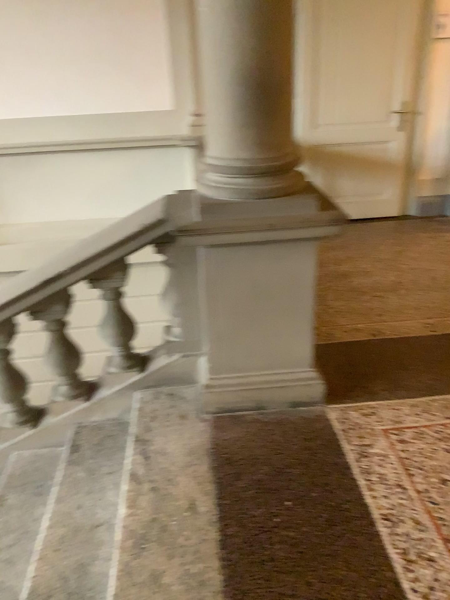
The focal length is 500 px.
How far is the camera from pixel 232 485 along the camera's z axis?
1892 millimetres

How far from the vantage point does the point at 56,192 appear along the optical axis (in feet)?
15.4

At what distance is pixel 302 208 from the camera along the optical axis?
1950 millimetres

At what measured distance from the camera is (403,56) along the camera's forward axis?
436 centimetres

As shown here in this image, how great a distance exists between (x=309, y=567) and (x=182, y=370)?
3.73 feet

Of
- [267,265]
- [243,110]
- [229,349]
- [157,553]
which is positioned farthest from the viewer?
[229,349]

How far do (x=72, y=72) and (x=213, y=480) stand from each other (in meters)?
3.79

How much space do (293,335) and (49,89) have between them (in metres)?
3.47

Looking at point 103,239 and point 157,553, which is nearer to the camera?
point 157,553

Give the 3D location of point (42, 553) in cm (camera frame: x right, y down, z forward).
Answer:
(-69, 98, 189)

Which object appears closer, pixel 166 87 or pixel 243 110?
pixel 243 110

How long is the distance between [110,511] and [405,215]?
160 inches

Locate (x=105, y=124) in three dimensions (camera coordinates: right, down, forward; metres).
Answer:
(-1.07, -1.53, 4.49)

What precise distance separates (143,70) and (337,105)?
1.76 m

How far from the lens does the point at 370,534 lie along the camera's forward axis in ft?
5.48

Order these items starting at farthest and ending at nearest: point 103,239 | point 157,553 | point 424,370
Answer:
1. point 424,370
2. point 103,239
3. point 157,553

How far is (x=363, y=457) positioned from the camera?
2.00 m

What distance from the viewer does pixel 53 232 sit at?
15.8 feet

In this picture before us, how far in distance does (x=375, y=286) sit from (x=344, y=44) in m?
2.26

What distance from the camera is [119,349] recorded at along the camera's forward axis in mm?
2457

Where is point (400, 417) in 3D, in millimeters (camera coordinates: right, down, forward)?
(782, 548, 2205)

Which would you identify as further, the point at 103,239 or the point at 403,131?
the point at 403,131

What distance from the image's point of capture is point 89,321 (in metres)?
2.38
